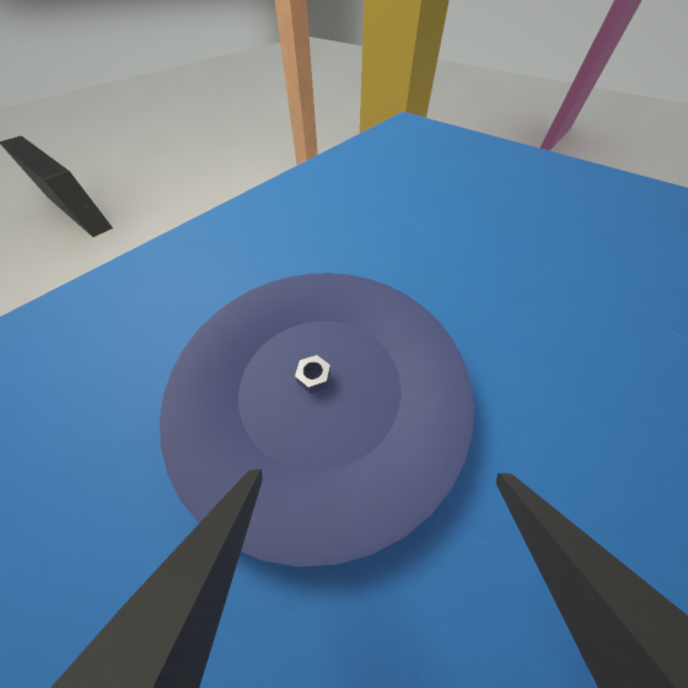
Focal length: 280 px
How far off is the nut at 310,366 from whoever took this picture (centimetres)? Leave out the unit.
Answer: 17.8
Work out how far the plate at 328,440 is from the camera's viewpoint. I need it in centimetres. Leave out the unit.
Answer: 15.7
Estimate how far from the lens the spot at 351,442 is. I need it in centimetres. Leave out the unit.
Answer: 15.6
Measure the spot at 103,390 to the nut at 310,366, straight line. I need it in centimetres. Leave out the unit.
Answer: 13.4
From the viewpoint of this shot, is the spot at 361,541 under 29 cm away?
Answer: Yes
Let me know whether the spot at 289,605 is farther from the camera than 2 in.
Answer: Yes
